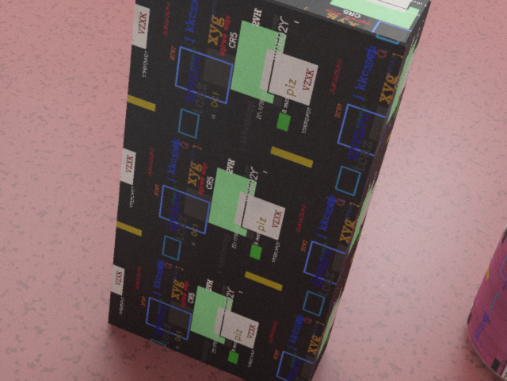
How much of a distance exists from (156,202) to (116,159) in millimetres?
156

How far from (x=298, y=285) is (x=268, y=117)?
0.076m

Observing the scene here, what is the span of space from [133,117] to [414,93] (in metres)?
0.321

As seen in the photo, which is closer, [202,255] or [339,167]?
[339,167]

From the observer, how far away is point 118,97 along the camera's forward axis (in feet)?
1.896

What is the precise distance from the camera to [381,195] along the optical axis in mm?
542

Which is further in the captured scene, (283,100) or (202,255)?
(202,255)

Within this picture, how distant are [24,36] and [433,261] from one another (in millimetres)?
306

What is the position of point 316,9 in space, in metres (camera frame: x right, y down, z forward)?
(0.021, -0.060, 0.311)

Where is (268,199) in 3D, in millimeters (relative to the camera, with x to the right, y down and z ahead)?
(6, 3, 357)

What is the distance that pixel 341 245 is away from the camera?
14.04 inches

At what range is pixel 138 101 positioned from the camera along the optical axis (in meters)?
0.355

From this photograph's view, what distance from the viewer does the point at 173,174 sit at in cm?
36.8

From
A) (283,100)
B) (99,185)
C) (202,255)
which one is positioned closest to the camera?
(283,100)

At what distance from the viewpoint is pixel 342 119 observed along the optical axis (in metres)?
0.326

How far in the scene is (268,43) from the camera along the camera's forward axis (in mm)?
320

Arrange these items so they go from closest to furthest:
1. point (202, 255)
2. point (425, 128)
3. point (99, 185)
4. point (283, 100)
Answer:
point (283, 100) → point (202, 255) → point (99, 185) → point (425, 128)

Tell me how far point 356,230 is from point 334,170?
0.139 feet

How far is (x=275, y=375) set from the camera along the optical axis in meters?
0.410

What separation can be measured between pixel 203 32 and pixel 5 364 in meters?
0.177

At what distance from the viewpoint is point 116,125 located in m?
0.554

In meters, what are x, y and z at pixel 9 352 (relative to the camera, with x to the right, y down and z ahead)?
(-0.107, 0.071, 0.411)

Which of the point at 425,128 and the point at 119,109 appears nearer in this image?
the point at 119,109
